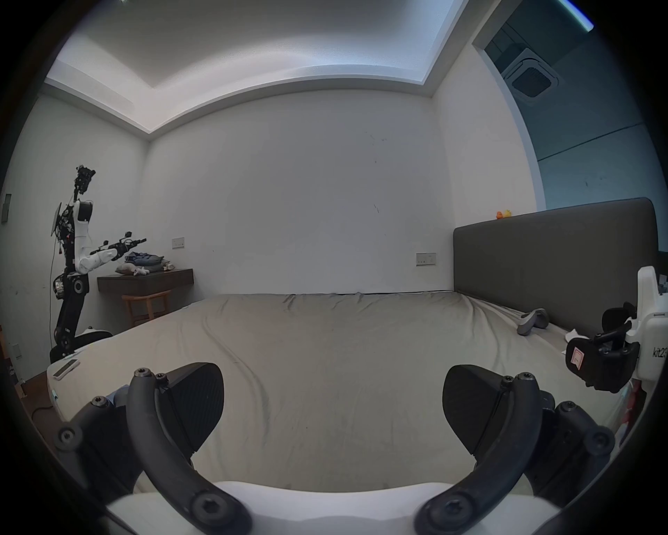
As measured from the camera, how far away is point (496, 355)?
1.456 feet

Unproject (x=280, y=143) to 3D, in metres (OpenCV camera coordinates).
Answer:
(-0.450, -1.038, 1.397)

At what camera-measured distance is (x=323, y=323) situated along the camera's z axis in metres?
0.89

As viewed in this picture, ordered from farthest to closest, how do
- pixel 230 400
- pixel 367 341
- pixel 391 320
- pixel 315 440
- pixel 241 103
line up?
pixel 241 103 → pixel 391 320 → pixel 367 341 → pixel 230 400 → pixel 315 440

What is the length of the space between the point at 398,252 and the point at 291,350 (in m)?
1.11

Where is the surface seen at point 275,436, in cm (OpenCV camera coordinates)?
(-10.9, 30.9, 26.7)

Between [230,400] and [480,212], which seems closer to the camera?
[230,400]

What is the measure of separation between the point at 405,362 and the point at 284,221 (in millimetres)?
1268

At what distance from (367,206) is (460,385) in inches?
57.97

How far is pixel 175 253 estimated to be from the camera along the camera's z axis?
1.48 metres

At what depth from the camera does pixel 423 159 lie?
54.55 inches

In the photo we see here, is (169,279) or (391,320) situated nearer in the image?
(391,320)

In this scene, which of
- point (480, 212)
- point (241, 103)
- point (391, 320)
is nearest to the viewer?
point (391, 320)

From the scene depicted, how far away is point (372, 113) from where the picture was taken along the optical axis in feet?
4.47

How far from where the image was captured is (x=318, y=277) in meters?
1.48

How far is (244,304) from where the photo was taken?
1.20 meters

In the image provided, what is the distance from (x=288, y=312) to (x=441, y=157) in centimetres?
170.4

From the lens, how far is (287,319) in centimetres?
93.7

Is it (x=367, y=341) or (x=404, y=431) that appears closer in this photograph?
(x=404, y=431)

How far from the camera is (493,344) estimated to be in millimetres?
509

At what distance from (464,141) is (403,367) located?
158.5 cm

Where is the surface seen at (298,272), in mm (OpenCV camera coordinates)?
(-270, 28, 1479)

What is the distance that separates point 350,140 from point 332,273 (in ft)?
3.59
